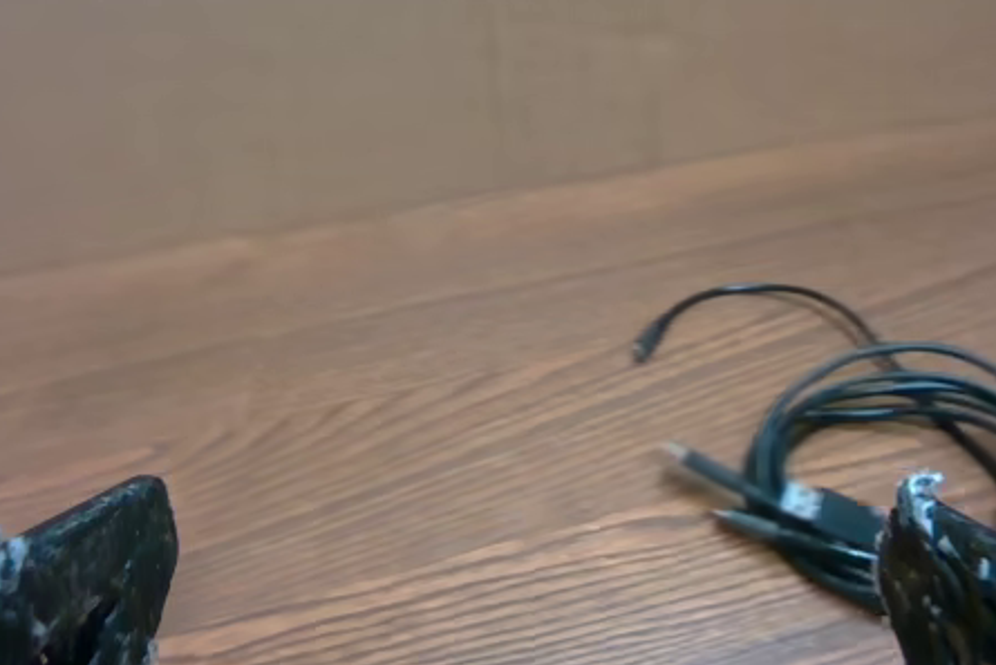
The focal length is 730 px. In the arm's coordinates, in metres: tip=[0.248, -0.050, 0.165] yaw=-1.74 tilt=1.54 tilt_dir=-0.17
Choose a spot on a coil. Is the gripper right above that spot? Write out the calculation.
Coil: at (929, 448)
Where the gripper would land: below the picture
Gap right in the picture ≈ 0.177 m
Gap up in the picture ≈ 0.194 m
Picture right, in the arm's axes = (cos(yaw), sin(yaw)) = (cos(-1.74), sin(-1.74)) = (-0.168, -0.986)
Picture up, in the arm's axes = (-sin(yaw), cos(yaw)) = (0.986, -0.168)
Move = gap right × picture right + gap up × picture up = 0.177 × (-0.168, -0.986) + 0.194 × (0.986, -0.168) = (0.162, -0.207) m
Target = tip + move = (0.248, -0.050) + (0.162, -0.207) = (0.410, -0.257) m
Distance to move = √(0.162² + (-0.207)²) = 0.263 m
Lined up (within 0.02 m)? 0.263 ≥ 0.02, so no
